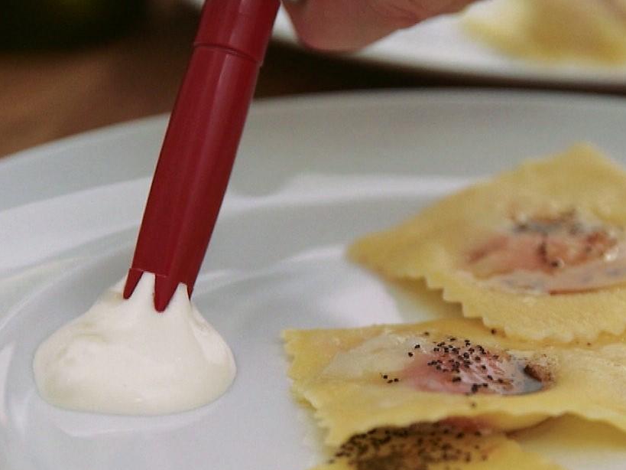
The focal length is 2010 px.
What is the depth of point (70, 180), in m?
0.47
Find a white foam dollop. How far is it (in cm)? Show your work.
Position in the image: (135, 357)
Edges: (32, 366), (228, 350)
Apparent span = sqrt((228 - 32)^2 + (366 - 350)^2) = 197 px
True span ≈ 4.0 cm
Distance from the camera = focal length * true span / apparent span = 2010 * 4.0 / 197 = 40.8 cm
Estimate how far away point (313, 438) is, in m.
0.40
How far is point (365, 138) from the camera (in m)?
0.52
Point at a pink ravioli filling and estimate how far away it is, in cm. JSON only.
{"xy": [559, 256], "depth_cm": 47.0}
